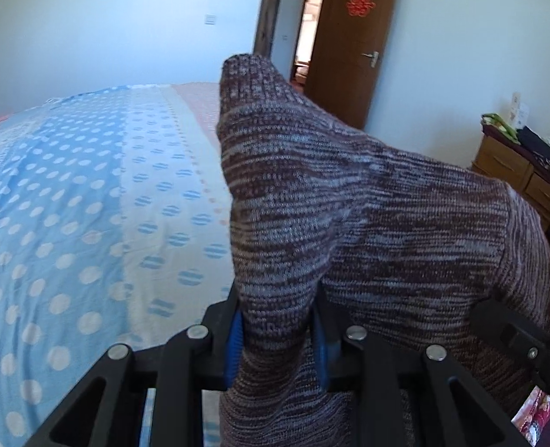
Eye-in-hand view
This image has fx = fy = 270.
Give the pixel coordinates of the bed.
x=68, y=201
